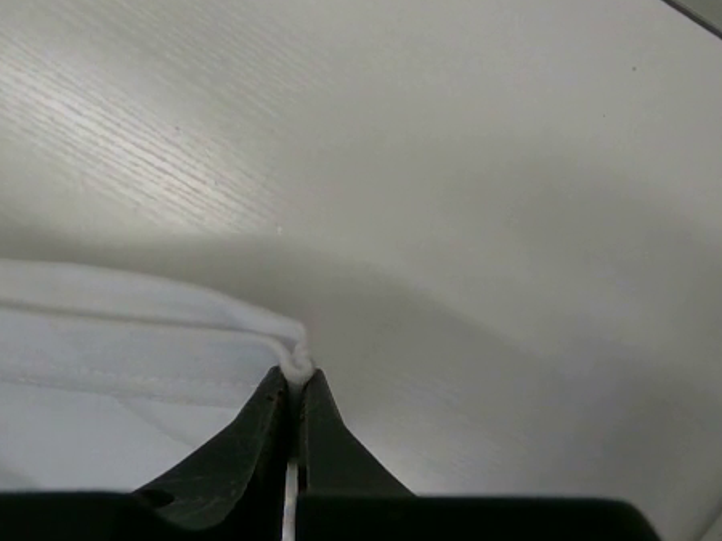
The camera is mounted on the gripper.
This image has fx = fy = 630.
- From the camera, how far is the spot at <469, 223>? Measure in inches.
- I'd say 11.5 inches.
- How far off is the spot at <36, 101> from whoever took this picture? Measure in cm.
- 27.8 centimetres or so.
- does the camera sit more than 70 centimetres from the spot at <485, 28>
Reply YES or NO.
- NO
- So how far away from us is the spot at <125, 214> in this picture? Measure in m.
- Somewhere near 0.284 metres.
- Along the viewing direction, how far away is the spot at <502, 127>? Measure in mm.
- Estimated at 289 millimetres.
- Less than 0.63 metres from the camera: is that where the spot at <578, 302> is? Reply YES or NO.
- YES
